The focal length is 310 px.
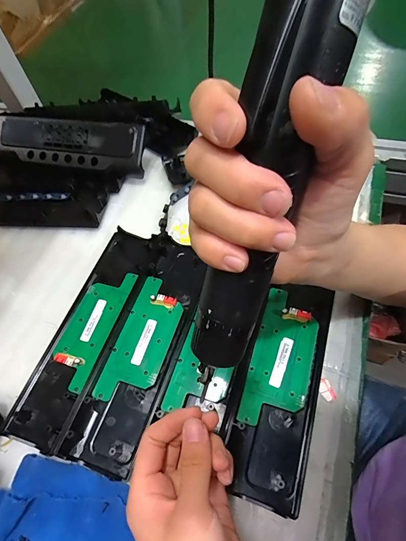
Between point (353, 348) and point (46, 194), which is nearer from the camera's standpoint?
point (353, 348)

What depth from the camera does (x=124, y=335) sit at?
0.323 meters

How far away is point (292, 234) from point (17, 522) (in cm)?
31.0

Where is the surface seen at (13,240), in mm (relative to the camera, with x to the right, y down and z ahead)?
(-256, -40, 423)

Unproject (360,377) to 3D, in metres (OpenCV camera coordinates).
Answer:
(0.150, 0.103, 0.293)

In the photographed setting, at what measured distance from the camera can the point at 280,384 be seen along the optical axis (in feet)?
0.919

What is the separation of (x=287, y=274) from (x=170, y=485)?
0.159 m

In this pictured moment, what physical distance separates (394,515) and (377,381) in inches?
8.10

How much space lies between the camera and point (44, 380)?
12.06 inches

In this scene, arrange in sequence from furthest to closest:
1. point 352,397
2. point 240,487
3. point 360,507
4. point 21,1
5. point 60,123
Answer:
point 21,1 > point 60,123 > point 360,507 > point 352,397 > point 240,487

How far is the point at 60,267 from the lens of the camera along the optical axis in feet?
1.294

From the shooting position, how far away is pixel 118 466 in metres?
0.263

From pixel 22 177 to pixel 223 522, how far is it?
1.637 ft

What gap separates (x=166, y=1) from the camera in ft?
3.224

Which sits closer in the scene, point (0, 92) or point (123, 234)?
point (123, 234)

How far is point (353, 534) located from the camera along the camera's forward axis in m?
0.351

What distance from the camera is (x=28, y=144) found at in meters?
0.471

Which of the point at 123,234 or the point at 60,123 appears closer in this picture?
the point at 123,234

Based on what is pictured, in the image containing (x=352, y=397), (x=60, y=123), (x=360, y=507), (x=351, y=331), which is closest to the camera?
(x=352, y=397)

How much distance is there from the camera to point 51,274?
0.391 meters

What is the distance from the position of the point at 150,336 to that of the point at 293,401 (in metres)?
0.152

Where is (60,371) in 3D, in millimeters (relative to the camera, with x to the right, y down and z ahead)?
(-144, 102, 308)

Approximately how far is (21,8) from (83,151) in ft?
3.319
